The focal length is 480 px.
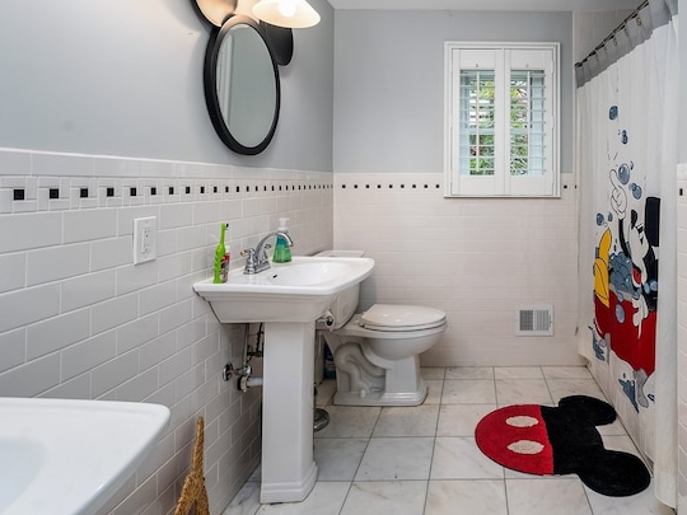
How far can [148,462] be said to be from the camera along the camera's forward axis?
1334 mm

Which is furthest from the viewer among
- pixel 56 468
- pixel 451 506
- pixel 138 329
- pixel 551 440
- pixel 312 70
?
pixel 312 70

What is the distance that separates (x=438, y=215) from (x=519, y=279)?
2.26 ft

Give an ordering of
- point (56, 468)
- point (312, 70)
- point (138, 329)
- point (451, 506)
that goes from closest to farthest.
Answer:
point (56, 468) < point (138, 329) < point (451, 506) < point (312, 70)

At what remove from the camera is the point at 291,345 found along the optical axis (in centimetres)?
177

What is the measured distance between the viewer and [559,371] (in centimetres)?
306

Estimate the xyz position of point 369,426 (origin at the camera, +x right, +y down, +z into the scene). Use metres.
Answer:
(0.13, 0.86, 2.42)

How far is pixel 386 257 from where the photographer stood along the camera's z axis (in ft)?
10.6

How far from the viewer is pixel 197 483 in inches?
56.3

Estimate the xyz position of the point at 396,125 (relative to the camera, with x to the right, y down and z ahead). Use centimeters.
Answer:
(35, -87, 314)

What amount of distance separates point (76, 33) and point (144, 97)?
0.24 meters

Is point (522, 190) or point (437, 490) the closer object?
point (437, 490)

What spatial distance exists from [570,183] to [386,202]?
1.21 meters

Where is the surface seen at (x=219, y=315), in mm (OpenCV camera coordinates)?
(-436, 206, 1708)

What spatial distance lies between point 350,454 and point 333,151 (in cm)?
190

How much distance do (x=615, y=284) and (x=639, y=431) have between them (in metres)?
0.71

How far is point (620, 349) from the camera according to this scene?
90.9 inches

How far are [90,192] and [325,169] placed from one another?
6.48 ft

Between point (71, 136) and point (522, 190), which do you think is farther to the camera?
point (522, 190)

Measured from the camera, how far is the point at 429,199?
317 cm

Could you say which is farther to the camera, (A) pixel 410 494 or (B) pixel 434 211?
(B) pixel 434 211

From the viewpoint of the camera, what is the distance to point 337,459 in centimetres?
210

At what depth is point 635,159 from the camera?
83.6 inches
